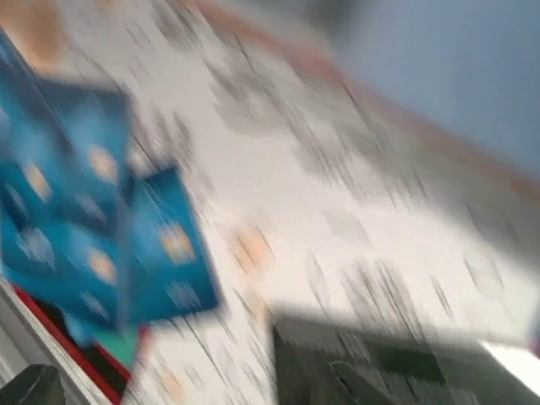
[request] Depth estimate for the surface at (x=264, y=364), please. [centimetres] Round it. Answer in JSON.
[reply] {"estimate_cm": 17}
[request] Between the surface at (x=124, y=95) and the surface at (x=382, y=222), what's the distance? [centimetres] Round it. Answer in JSON.
[reply] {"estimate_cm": 10}
[request] Is the surface at (x=397, y=188) nearer to the camera than the surface at (x=124, y=95), or the other way round? Answer in JSON.
[reply] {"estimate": "surface at (x=397, y=188)"}
